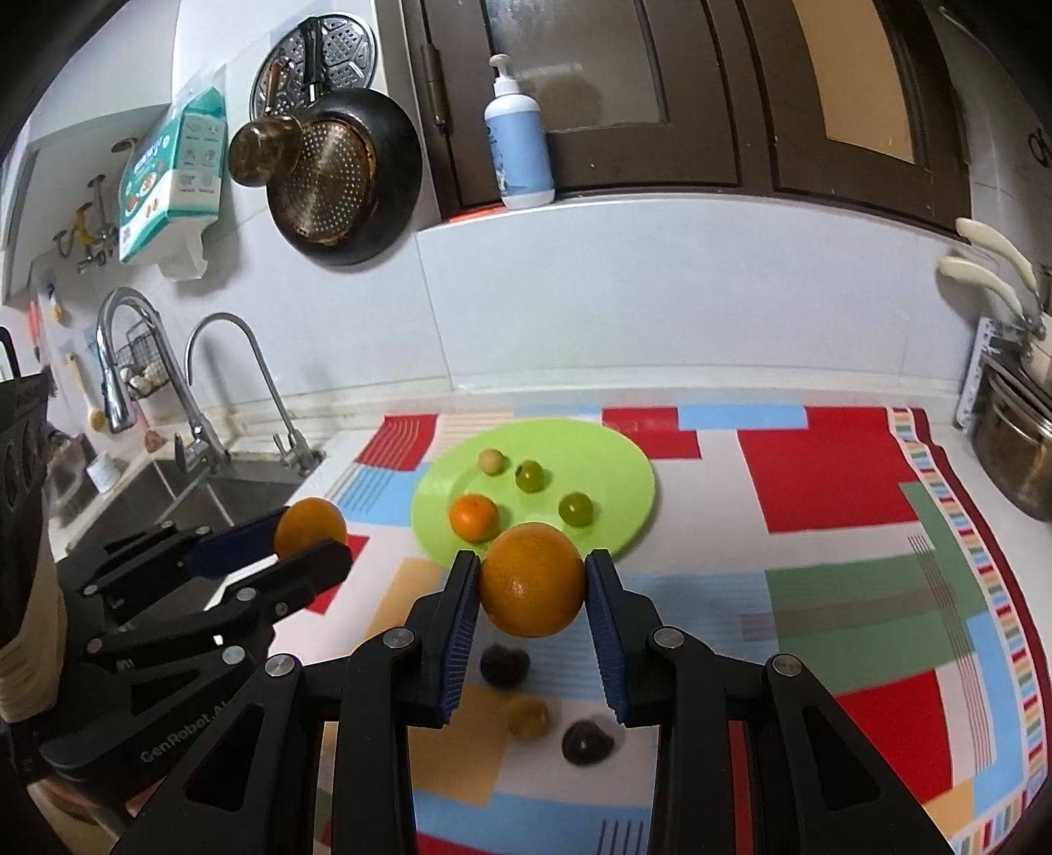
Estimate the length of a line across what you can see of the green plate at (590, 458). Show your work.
True span ≈ 22.0 cm
Opposite edges: (413, 498), (654, 481)
Span in pixels = √((654 − 413)² + (498 − 481)²) = 242 px
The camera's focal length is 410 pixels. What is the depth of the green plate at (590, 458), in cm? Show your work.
Distance from the camera = focal length × true span ÷ span in pixels = 410 × 22.0 ÷ 242 = 37.3 cm
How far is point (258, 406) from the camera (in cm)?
60.4
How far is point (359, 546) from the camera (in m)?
0.351
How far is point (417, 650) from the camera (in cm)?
7.3
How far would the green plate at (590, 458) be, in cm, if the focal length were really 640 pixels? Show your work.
Distance from the camera = focal length × true span ÷ span in pixels = 640 × 22.0 ÷ 242 = 58.2 cm
